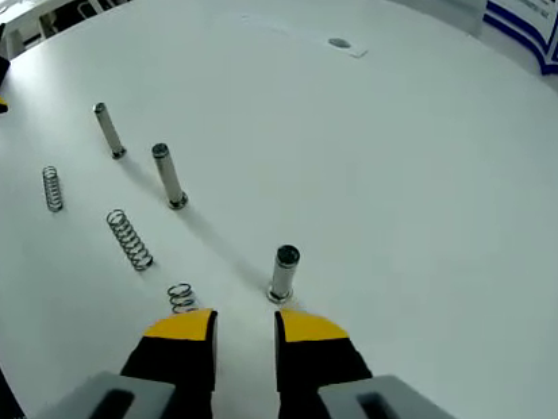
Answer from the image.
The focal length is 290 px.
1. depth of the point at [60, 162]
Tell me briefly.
The z-distance from the camera to the point at [60, 162] is 22.9 centimeters.
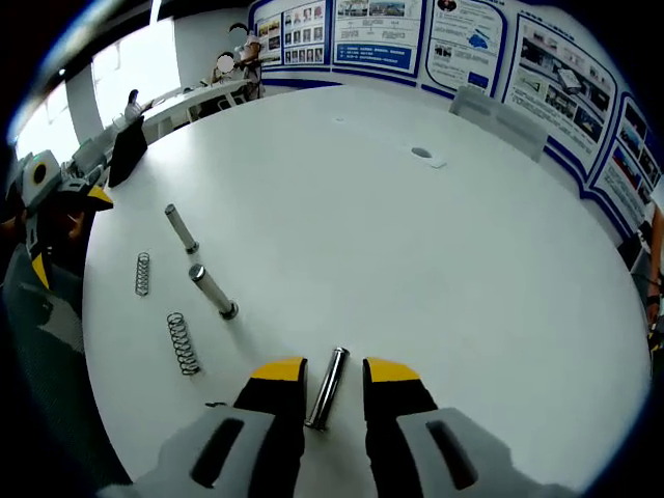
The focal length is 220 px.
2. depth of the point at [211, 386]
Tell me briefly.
The z-distance from the camera to the point at [211, 386] is 12.0 centimeters.
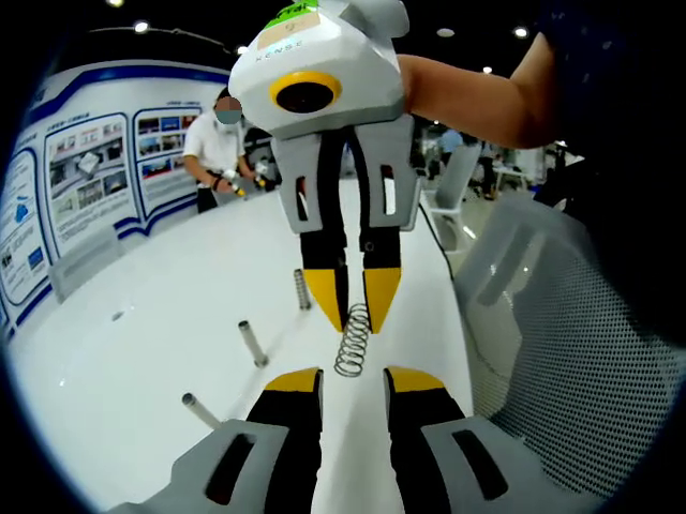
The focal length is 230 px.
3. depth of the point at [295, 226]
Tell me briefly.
The z-distance from the camera to the point at [295, 226] is 13.0 centimeters.
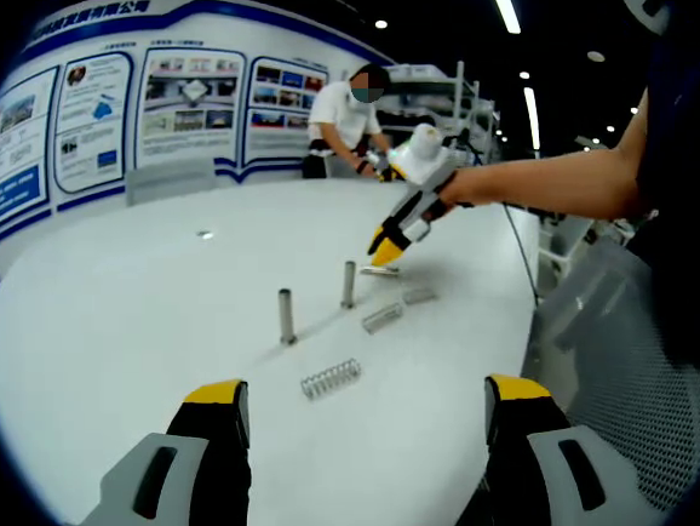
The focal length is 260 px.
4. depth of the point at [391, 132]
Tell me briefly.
The z-distance from the camera to the point at [391, 132] is 248.6 centimeters.
